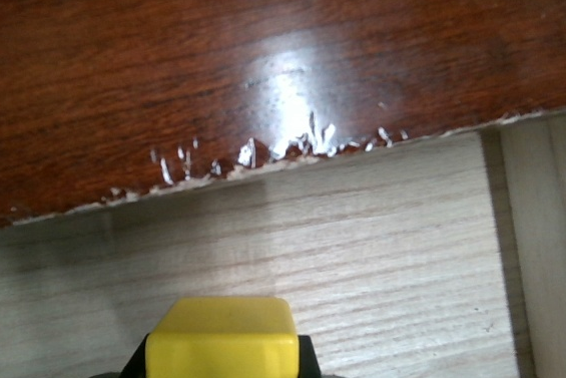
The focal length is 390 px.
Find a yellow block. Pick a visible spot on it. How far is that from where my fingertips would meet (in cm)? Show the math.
Where the fingertips would meet: at (230, 356), depth ≈ 16.4 cm
Yellow block: at (220, 353), depth ≈ 11.8 cm
Ahead = object depth - fingertip depth = 11.8 - 16.4 = -4.6 cm
Right of the fingertips ≈ 0.0 cm
Down from the fingertips ≈ -1.8 cm
Total distance = sqrt(ahead^2 + right^2 + down^2) = sqrt((-4.6)^2 + 0.0^2 + (-1.8)^2) = 4.9 cm
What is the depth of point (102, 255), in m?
0.168
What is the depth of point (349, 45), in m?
0.093
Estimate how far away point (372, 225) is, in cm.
18.2
